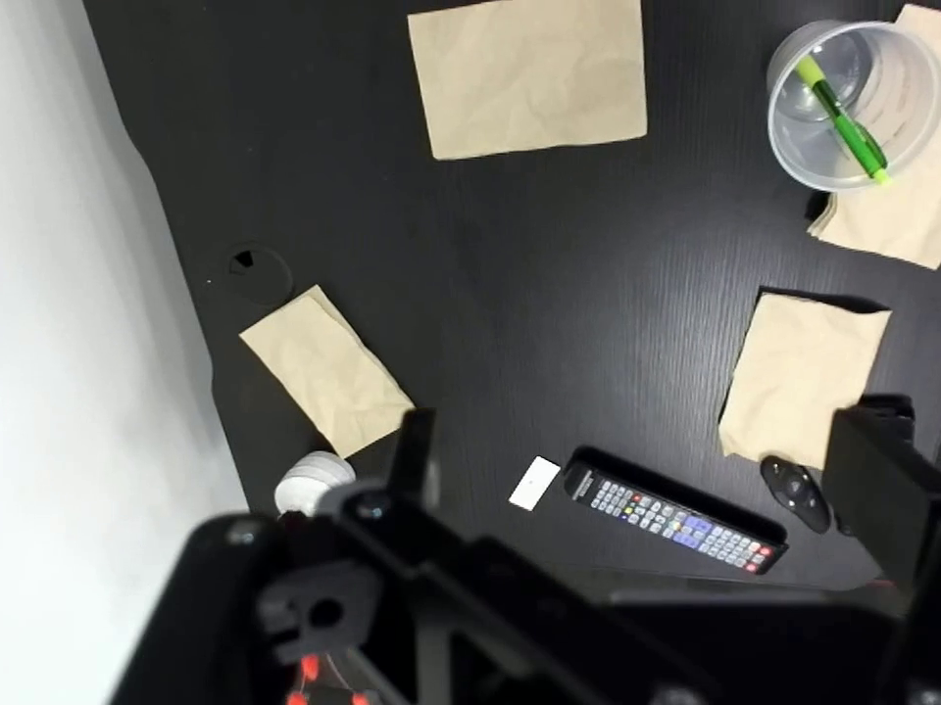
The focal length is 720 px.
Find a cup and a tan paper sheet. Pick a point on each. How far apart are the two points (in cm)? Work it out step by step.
Cup: pixel (878, 65), depth ≈ 47.0 cm
Tan paper sheet: pixel (530, 70), depth ≈ 52.3 cm
Gap across the image ≈ 22.5 cm
Depth gap = 52.3 − 47.0 = 5.3 cm
Distance = √(gap across the image² + depth gap²) = √(22.5² + 5.3²) = 23.1 cm
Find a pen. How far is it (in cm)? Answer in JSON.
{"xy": [862, 145], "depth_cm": 42.1}
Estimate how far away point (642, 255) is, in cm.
58.3
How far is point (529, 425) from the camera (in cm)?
69.5
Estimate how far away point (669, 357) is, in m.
0.628
